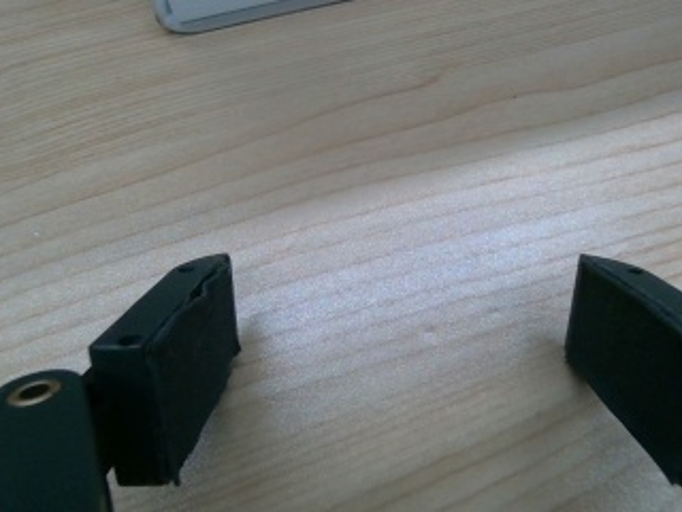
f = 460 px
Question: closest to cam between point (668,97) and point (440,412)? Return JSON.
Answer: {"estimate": "point (440,412)"}

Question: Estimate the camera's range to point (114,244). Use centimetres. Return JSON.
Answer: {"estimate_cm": 12.1}

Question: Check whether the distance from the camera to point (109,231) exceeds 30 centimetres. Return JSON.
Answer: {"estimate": false}

